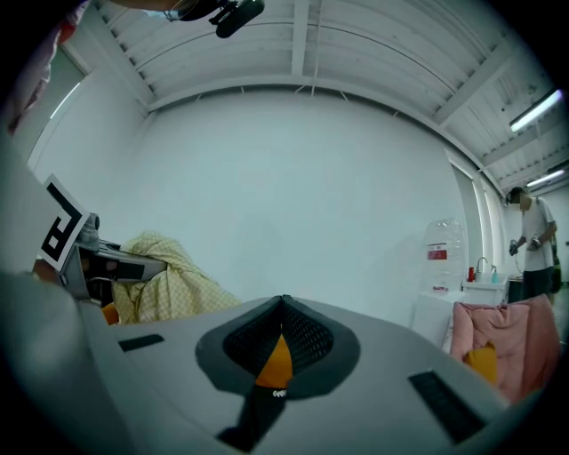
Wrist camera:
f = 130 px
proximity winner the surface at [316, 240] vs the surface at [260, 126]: surface at [316, 240]
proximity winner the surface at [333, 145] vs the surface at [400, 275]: surface at [400, 275]
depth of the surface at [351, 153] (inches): 33.8
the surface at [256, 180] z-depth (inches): 32.2
